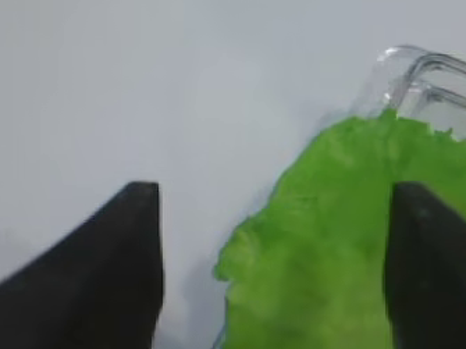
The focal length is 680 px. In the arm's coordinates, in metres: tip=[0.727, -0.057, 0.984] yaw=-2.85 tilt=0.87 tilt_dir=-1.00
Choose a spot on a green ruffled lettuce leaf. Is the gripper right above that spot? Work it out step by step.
Green ruffled lettuce leaf: pixel (316, 307)
Where the gripper would land: (353, 298)
Gap right in the picture ≈ -0.009 m
Gap up in the picture ≈ -0.003 m
Picture right, in the arm's axes = (cos(yaw), sin(yaw)) = (cos(-2.85), sin(-2.85)) = (-0.958, -0.287)
Picture up, in the arm's axes = (-sin(yaw), cos(yaw)) = (0.287, -0.958)
Move = gap right * picture right + gap up * picture up = -0.009 * (-0.958, -0.287) + (-0.003) * (0.287, -0.958) = (0.008, 0.005) m
Target = tip + move = (0.727, -0.057) + (0.008, 0.005) = (0.735, -0.052) m
Length of the move = sqrt(0.008^2 + 0.005^2) = 0.009 m
Lined up (within 0.02 m)? 0.009 < 0.02, so yes
